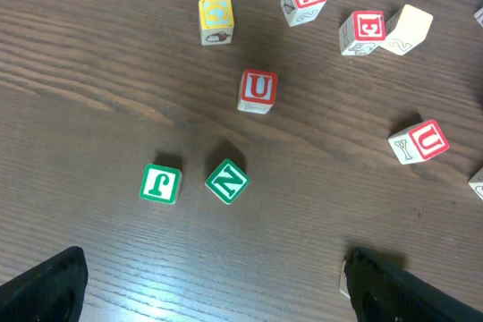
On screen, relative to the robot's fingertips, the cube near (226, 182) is higher.
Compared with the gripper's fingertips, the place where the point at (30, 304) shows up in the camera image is lower.
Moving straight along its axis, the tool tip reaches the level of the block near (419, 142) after 17.1 cm.
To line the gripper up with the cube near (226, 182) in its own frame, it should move 1.1 cm to the right and 5.3 cm down.
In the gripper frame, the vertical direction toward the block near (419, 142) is down.
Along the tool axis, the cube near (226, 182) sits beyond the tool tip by 14.6 cm.
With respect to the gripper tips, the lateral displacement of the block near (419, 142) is 18.7 cm to the right.
